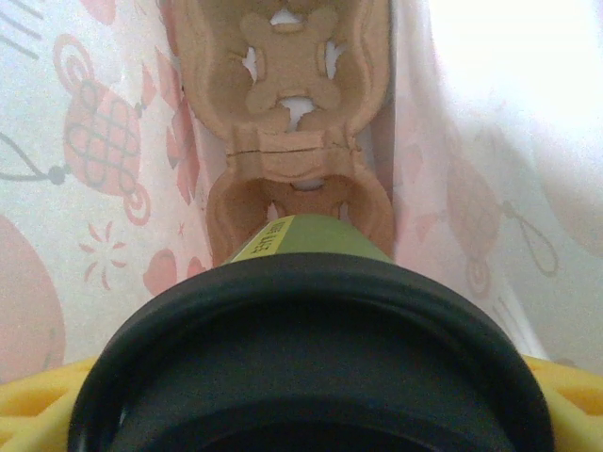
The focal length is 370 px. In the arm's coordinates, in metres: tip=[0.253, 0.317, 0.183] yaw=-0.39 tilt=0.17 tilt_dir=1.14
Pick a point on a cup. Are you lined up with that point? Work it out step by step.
Cup: at (310, 348)
Where the gripper would land: (304, 214)
Gap right in the picture: about -0.001 m
Gap up in the picture: about 0.028 m (measured in the arm's xy plane; from this camera angle, the point appears below the landing spot)
Picture right, in the arm's axes = (cos(yaw), sin(yaw)) = (cos(-0.39), sin(-0.39)) = (0.925, -0.380)
Picture up, in the arm's axes = (-sin(yaw), cos(yaw)) = (0.380, 0.925)
Move = gap right * picture right + gap up * picture up = -0.001 * (0.925, -0.380) + 0.028 * (0.380, 0.925) = (0.010, 0.026) m
Goal = tip + move = (0.253, 0.317) + (0.010, 0.026) = (0.263, 0.343) m
Length of the move = sqrt(0.010^2 + 0.026^2) = 0.028 m
Lined up (within 0.02 m)? 0.028 >= 0.02, so no
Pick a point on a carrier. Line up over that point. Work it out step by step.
Carrier: at (283, 123)
Where the gripper would land: (304, 214)
Gap right in the picture: about -0.012 m
Gap up in the picture: about 0.058 m
Picture right, in the arm's axes = (cos(yaw), sin(yaw)) = (cos(-0.39), sin(-0.39)) = (0.925, -0.380)
Picture up, in the arm's axes = (-sin(yaw), cos(yaw)) = (0.380, 0.925)
Move = gap right * picture right + gap up * picture up = -0.012 * (0.925, -0.380) + 0.058 * (0.380, 0.925) = (0.011, 0.058) m
Goal = tip + move = (0.253, 0.317) + (0.011, 0.058) = (0.264, 0.375) m
Length of the move = sqrt(0.011^2 + 0.058^2) = 0.059 m
Lined up before the move (within 0.02 m)? 0.059 >= 0.02, so no
